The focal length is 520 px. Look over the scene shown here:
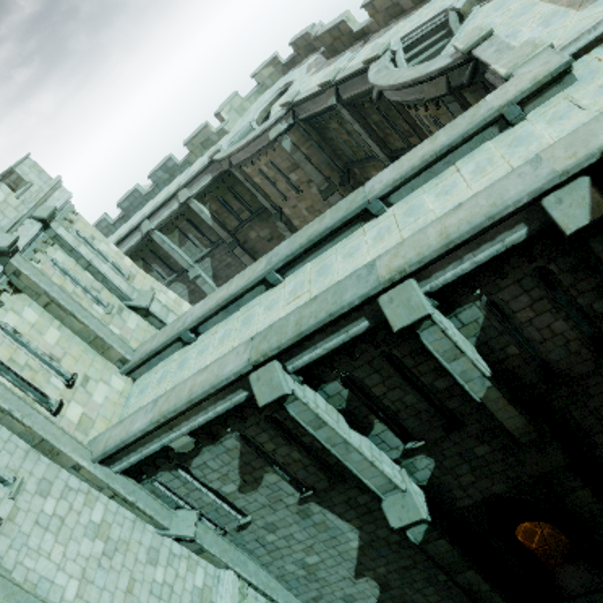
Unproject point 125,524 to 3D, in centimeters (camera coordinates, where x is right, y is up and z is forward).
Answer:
(-443, -540, 1337)

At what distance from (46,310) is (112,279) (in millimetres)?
2912

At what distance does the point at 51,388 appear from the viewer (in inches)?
531

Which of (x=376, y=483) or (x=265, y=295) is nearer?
(x=376, y=483)

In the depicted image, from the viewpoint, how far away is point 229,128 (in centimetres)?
3286

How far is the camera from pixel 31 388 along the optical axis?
1302 cm

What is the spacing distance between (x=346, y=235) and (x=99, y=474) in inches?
329

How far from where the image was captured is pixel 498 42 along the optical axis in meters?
13.1

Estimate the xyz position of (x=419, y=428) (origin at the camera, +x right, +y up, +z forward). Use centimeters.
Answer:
(244, -263, 1237)

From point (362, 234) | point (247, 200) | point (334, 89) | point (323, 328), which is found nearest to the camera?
point (323, 328)

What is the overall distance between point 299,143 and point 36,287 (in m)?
16.8

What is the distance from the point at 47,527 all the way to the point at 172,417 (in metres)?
3.64

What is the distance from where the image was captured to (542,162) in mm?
8743

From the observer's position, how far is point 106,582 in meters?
12.3

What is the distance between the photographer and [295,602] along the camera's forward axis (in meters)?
16.3

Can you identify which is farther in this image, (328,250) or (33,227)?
(33,227)

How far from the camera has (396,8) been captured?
21774 millimetres

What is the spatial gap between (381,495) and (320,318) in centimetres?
508

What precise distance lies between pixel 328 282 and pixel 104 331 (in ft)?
24.2

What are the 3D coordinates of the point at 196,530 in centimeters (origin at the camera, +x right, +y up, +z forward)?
(-283, -583, 1437)

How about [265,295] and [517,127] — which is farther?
[265,295]

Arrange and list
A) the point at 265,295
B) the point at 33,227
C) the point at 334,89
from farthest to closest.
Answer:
the point at 334,89, the point at 33,227, the point at 265,295

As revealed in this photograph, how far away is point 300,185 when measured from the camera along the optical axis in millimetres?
28325
